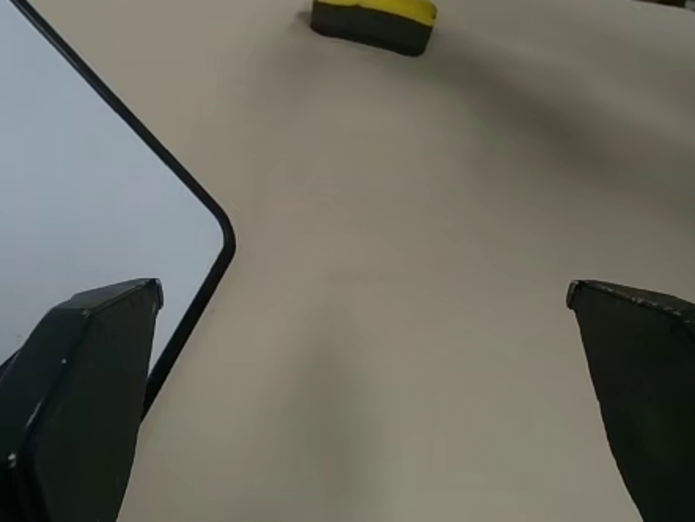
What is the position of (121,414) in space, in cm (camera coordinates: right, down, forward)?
(-3.0, 2.1, 8.2)

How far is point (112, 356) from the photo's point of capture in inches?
3.09

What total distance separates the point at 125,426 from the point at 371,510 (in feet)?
0.334

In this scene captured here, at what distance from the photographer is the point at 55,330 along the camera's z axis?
7.1 cm

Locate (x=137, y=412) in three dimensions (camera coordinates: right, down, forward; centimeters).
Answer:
(-3.1, 2.2, 8.9)

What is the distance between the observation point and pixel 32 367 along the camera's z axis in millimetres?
65

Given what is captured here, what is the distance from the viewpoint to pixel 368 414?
7.38 inches

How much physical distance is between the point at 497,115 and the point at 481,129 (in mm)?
19

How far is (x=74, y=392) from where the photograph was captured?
0.066 meters

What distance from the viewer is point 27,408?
0.061 meters

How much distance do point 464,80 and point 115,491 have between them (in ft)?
1.079

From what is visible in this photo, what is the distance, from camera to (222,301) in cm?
20.9

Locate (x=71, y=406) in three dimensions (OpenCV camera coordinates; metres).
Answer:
(-0.030, 0.016, 0.066)

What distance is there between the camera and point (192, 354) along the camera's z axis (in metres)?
0.191

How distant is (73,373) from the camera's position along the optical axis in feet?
0.217
